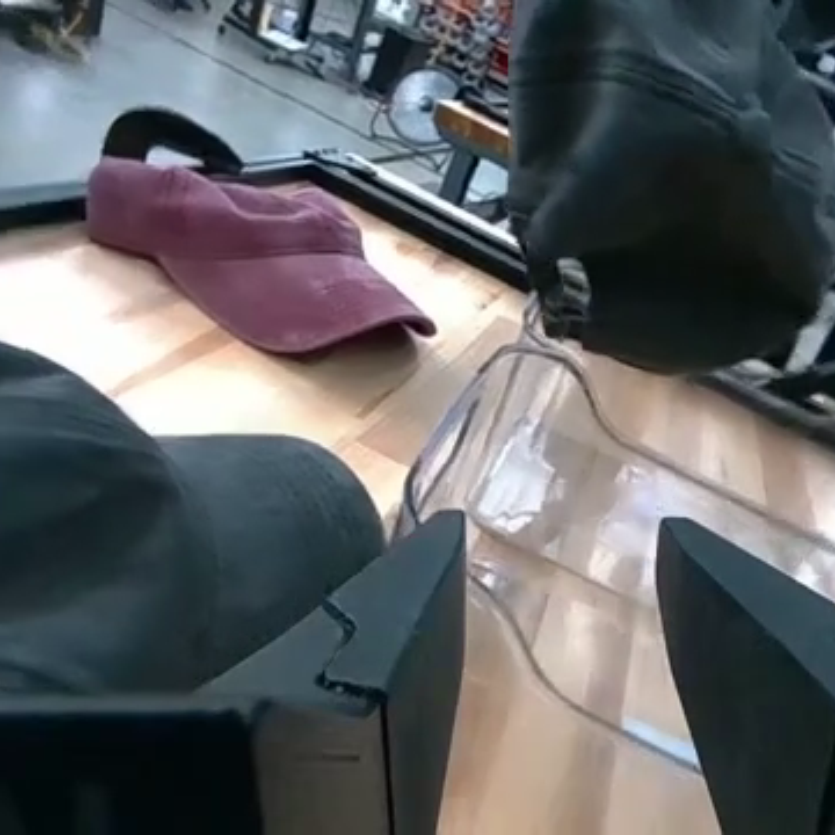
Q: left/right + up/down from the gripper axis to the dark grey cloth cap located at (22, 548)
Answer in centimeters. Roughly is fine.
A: left 15 cm and down 5 cm
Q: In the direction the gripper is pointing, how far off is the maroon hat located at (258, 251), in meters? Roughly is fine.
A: approximately 0.39 m
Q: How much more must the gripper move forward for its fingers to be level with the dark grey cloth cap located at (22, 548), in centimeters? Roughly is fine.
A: approximately 9 cm
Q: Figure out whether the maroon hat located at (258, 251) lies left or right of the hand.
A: left
